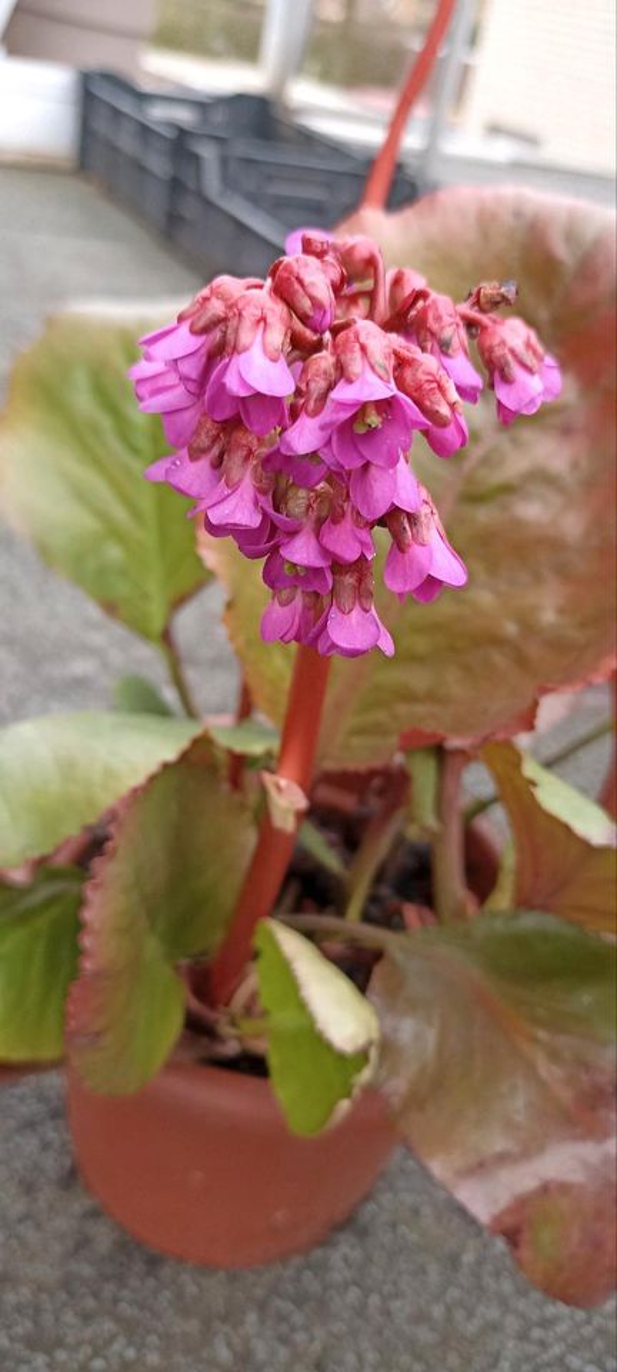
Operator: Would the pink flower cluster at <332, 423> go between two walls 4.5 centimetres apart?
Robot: no
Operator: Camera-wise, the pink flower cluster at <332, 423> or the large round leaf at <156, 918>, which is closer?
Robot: the pink flower cluster
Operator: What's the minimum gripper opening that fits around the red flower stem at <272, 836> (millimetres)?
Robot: roughly 12 millimetres
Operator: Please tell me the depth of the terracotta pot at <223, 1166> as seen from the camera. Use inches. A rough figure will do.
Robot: roughly 30 inches
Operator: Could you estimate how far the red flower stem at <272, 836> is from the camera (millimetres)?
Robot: roughly 677 millimetres
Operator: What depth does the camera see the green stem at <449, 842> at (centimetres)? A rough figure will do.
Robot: roughly 79 centimetres
